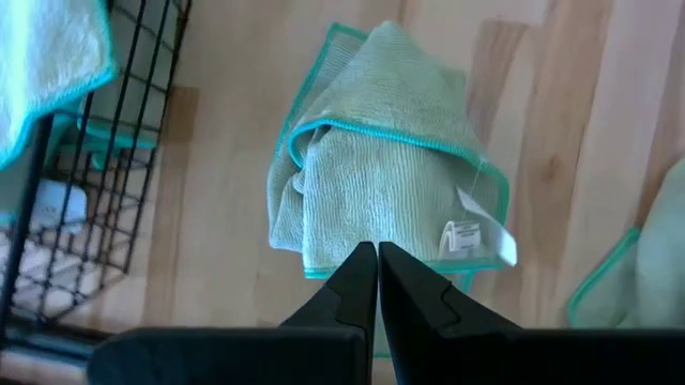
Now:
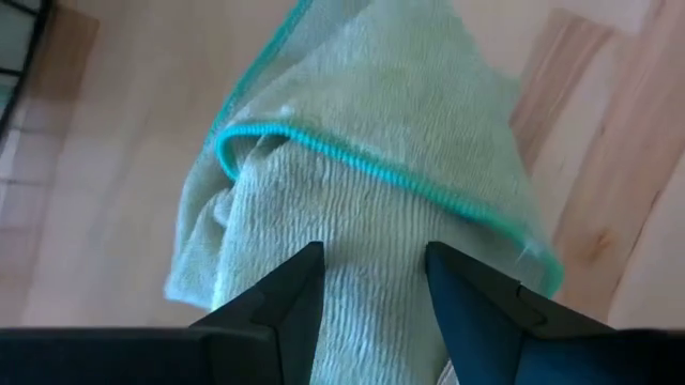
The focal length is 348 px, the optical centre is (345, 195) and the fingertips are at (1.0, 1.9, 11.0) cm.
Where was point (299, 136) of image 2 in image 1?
[335, 123]
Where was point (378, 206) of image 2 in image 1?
[386, 154]
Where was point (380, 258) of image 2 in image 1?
[392, 181]
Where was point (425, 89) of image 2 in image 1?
[400, 85]
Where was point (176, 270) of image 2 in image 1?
[274, 228]
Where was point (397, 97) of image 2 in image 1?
[384, 93]
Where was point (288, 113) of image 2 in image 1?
[327, 113]
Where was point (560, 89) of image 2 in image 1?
[499, 70]
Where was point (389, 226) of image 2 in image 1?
[393, 163]
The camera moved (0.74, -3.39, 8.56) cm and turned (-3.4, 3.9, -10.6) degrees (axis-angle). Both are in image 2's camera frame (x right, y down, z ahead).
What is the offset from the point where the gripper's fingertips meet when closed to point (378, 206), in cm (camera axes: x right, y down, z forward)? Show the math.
Same point in image 1: (386, 154)
Lens distortion: small
Corrected for the turn = (386, 154) rotated by (3.4, -3.9, 10.6) degrees = (371, 139)
Shift in y = 139 - 206 = -67 px
Pixels from centre = 139 - 195 = -56 px
Depth = (focal length · move down - pixels from centre · move ahead) / shift = (348 · (-3.39) - (-56) · 8.56) / (-67) = (-1179.72 - (-479.36)) / (-67) = -700.36 / (-67) = 10.5 cm
Right of the camera = (x - centre x) · depth / focal length = (378 - 345) · 10.5 / 348 = 1.0 cm
Down from the camera = (y - centre y) · depth / focal length = (206 - 195) · 10.5 / 348 = 0.3 cm
From the fingertips = (right, down, depth) - fingertips = (1.0, 0.3, 10.5) - (1.0, 1.9, 11.0) = (0.0, -1.6, -0.5) cm
If I closed now, would that point be between the fingertips? maybe
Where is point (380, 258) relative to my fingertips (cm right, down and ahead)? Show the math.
Same point in image 1: (392, 181)
Lens distortion: small
Corrected for the turn = (392, 181) rotated by (3.4, -3.9, 10.6) degrees = (372, 167)
Shift in y = 167 - 258 = -91 px
Pixels from centre = 167 - 195 = -28 px
Depth = (focal length · move down - pixels from centre · move ahead) / shift = (348 · (-3.39) - (-28) · 8.56) / (-91) = (-1179.72 - (-239.68)) / (-91) = -940.04 / (-91) = 10.3 cm
Right of the camera = (x - centre x) · depth / focal length = (380 - 345) · 10.3 / 348 = 1.0 cm
Down from the camera = (y - centre y) · depth / focal length = (258 - 195) · 10.3 / 348 = 1.9 cm
From the fingertips = (right, down, depth) - fingertips = (1.0, 1.9, 10.3) - (1.0, 1.9, 11.0) = (0.0, 0.0, -0.7) cm
If I closed now, would that point be between the fingertips? yes
